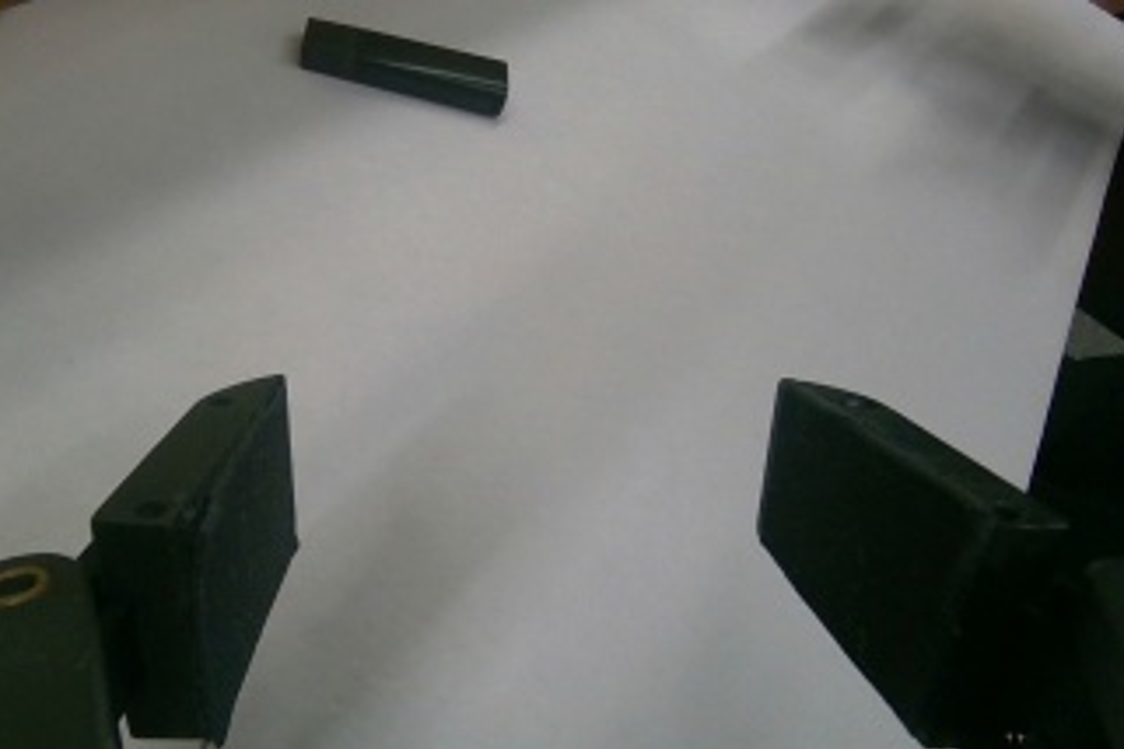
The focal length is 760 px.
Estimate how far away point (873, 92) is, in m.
0.306
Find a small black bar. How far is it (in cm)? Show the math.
Location: (404, 64)
Opposite edges: (301, 40), (505, 91)
Span in pixels = √((505 - 301)² + (91 - 40)²) = 210 px
Actual span ≈ 6.1 cm
Distance from the camera = focal length · actual span / span in pixels = 760 · 6.1 / 210 = 22.1 cm
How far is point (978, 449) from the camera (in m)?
0.212
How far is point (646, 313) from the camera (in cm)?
20.6
